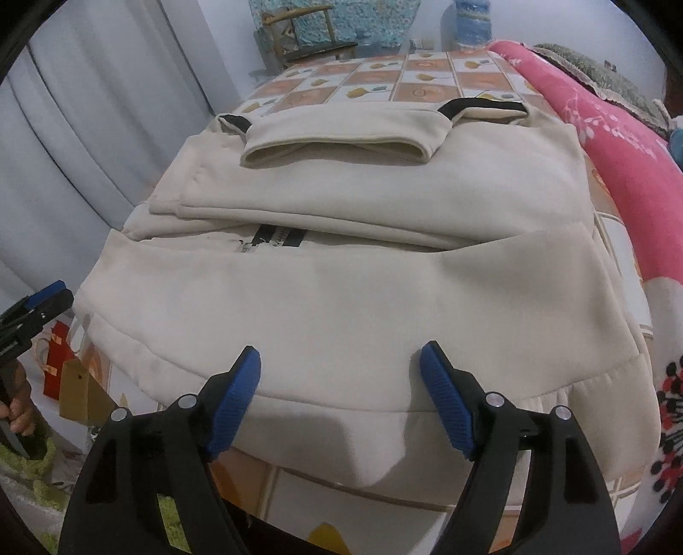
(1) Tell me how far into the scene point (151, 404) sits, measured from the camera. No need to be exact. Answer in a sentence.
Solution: Point (151, 404) sits about 14 cm away.
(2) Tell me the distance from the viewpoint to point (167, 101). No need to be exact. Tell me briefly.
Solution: 105 cm or so.
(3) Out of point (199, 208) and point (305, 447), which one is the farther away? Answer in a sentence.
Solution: Point (199, 208) is farther.
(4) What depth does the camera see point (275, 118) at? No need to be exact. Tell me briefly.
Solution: Close to 23 cm.
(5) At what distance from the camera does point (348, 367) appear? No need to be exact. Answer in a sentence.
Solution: That's 12 cm.
